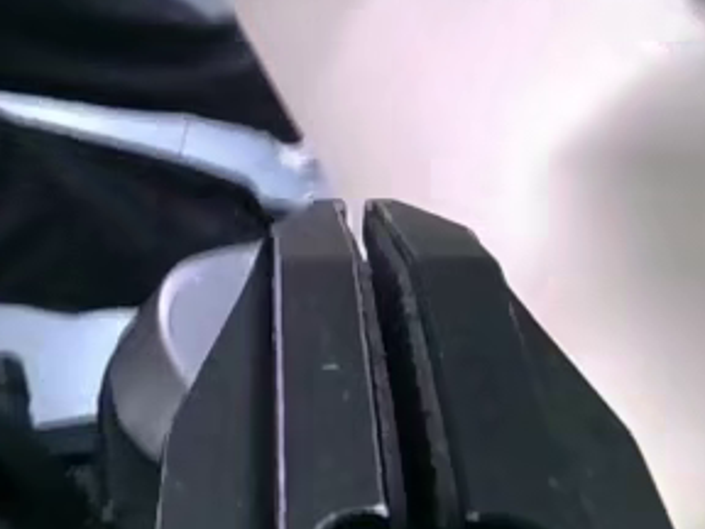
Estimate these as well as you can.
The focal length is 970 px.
Q1. Camera-to-point at (385, 42) range? (in inches) Format: JSON
A1. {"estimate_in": 7.0}

Q2. The point at (559, 155) — depth? (in inches) Format: JSON
A2. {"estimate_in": 6.0}

Q3. Could you estimate how far the point at (326, 390) is from the camera? (in inches) Format: JSON
A3. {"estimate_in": 2.7}

Q4. How far is the point at (559, 155) from the point at (326, 390)? (in inches) Format: JSON
A4. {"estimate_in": 3.7}

